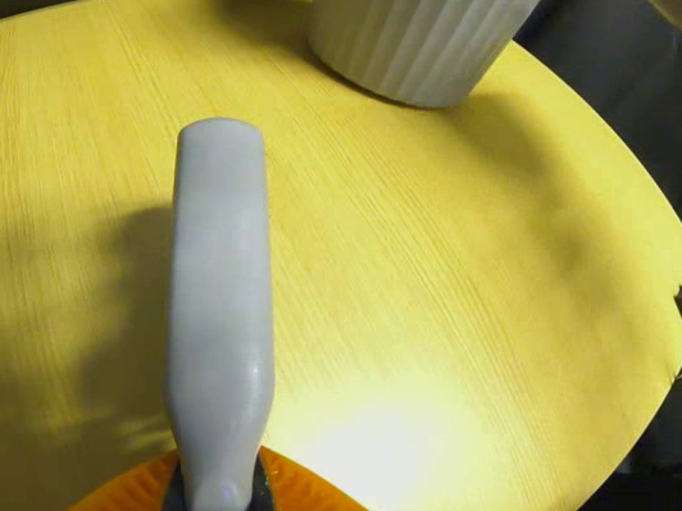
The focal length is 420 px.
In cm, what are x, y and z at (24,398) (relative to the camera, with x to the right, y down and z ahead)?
(-14.6, 8.1, 14.2)

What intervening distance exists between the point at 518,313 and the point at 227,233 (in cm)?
23.9

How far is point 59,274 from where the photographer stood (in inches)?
6.84

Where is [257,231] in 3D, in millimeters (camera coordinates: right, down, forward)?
(-25, -8, 122)

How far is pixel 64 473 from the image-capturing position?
0.442 feet

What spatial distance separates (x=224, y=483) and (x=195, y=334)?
0.159 ft

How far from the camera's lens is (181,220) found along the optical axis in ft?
0.375

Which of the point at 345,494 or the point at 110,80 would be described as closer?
the point at 345,494

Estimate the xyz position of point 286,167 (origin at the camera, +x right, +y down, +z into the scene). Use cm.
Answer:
(-3.3, -6.5, 25.9)

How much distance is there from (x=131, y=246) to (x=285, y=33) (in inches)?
11.19

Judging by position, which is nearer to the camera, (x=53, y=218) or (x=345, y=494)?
(x=345, y=494)

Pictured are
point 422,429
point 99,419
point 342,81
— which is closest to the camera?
point 99,419

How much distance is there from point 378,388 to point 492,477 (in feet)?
0.371

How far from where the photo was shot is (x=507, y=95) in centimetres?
43.5

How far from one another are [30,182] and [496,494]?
37.0 cm

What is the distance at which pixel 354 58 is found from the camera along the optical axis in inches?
11.75

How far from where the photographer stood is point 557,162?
0.404 meters

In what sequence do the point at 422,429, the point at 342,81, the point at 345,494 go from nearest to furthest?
the point at 345,494
the point at 422,429
the point at 342,81

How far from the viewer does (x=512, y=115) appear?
411 millimetres

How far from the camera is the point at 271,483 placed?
0.349 feet

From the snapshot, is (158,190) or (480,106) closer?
(158,190)

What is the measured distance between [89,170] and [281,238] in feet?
0.412

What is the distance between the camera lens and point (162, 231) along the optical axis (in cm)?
20.8
